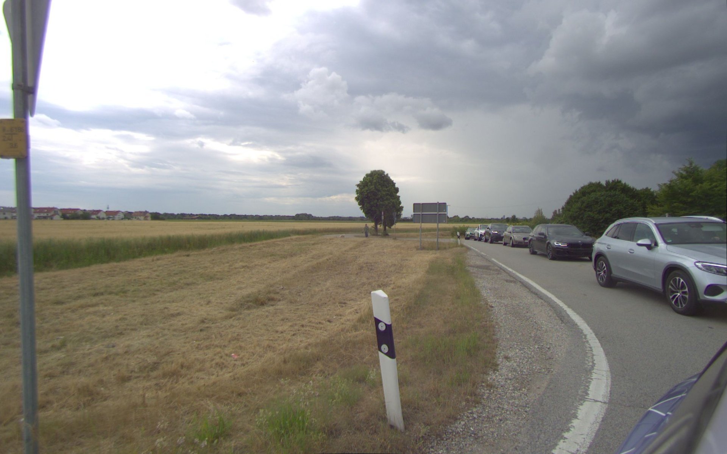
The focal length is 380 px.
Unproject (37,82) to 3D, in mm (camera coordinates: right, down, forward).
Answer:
(-1750, -734, 2046)

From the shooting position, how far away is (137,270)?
39.5ft

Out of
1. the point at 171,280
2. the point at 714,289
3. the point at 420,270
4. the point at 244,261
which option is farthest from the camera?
the point at 244,261

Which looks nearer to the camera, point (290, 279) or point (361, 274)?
point (290, 279)

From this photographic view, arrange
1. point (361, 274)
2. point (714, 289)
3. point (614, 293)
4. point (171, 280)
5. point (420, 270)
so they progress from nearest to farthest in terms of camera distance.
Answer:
point (714, 289)
point (614, 293)
point (171, 280)
point (361, 274)
point (420, 270)

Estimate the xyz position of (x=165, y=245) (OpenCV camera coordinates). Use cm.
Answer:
(-1018, 116, 1977)

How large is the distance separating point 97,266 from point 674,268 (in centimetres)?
1585

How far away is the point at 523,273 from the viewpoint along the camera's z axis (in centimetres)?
1138

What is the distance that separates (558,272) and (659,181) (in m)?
26.1

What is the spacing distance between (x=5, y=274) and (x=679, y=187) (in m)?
39.2

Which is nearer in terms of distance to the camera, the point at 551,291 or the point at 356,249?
the point at 551,291

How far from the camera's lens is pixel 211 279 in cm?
1097

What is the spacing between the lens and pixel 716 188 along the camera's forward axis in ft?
89.2

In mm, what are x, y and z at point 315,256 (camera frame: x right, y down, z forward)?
(-2073, 1554, 18111)

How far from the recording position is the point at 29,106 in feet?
6.57

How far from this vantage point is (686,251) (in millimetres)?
6291

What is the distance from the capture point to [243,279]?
35.9ft

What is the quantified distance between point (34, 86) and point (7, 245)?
13543 mm

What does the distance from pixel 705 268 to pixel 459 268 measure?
7035 mm

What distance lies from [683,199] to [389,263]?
92.6 ft

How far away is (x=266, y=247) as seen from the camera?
23927mm

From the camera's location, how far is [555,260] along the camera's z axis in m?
14.9
